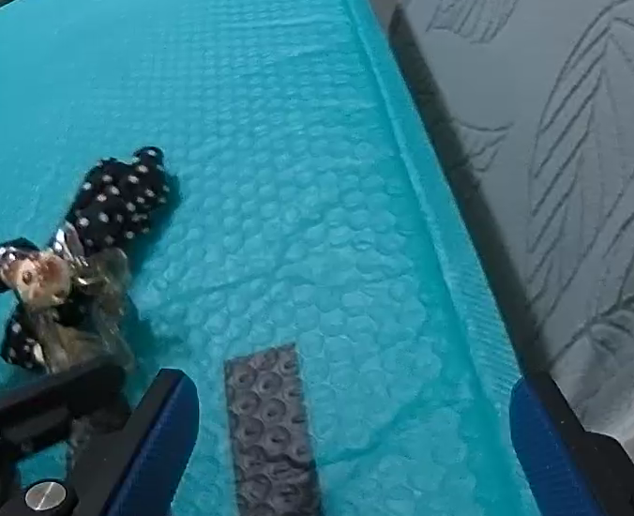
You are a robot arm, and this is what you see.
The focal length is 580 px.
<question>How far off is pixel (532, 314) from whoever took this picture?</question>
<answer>25.6 cm.</answer>
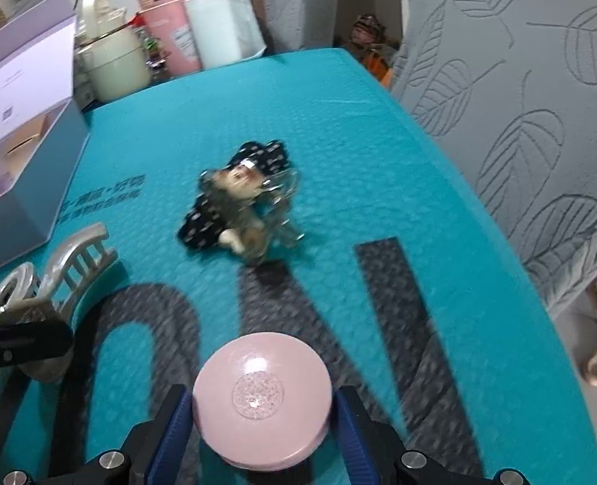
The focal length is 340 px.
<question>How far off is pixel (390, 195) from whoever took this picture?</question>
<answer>20.1 cm.</answer>
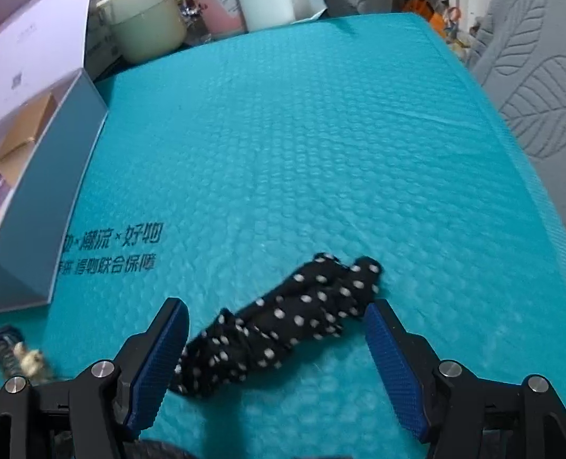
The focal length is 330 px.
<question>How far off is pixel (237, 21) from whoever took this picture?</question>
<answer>33.2 cm.</answer>
